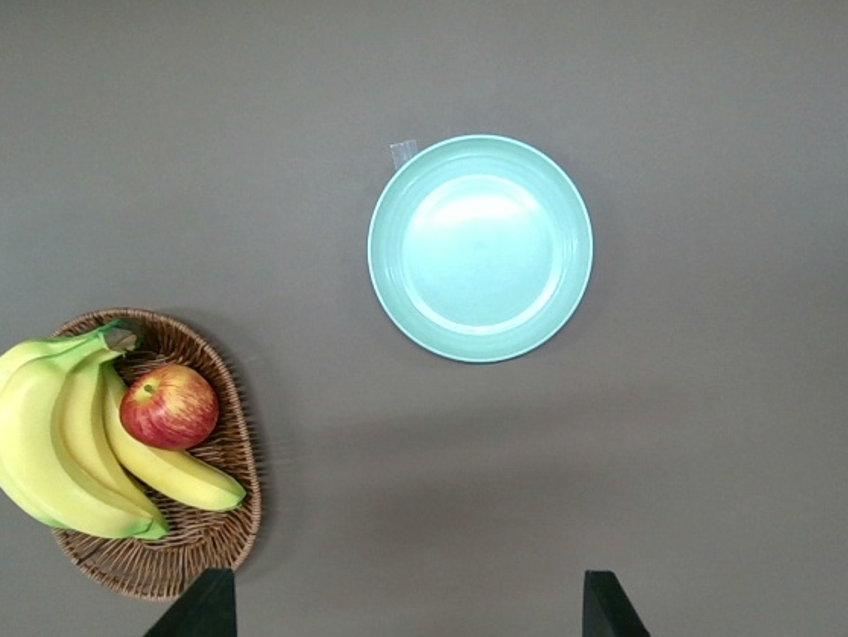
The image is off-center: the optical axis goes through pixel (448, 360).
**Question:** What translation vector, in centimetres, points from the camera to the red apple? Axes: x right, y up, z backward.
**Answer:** [-23.3, -3.9, -48.7]

